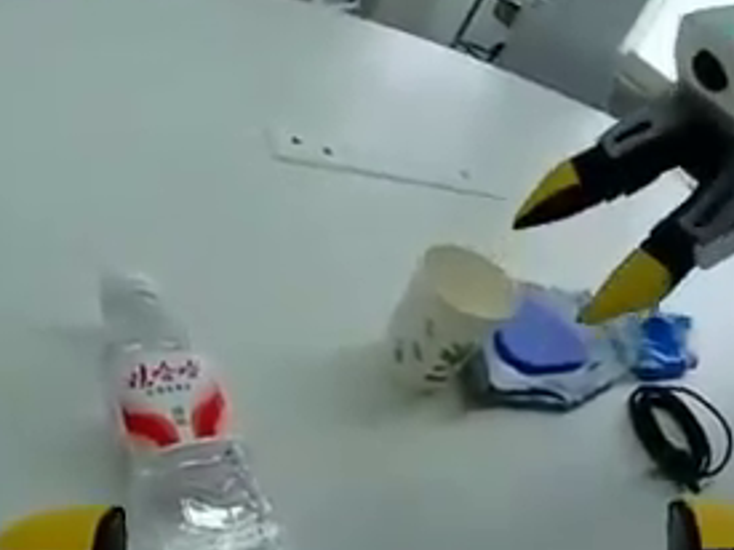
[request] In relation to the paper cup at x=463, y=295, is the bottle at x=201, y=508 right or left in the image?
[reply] left
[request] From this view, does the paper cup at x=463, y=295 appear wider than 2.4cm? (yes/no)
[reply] Yes
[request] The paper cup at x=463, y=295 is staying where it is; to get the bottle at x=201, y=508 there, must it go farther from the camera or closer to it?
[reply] farther
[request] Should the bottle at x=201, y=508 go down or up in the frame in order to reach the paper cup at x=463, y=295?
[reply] up
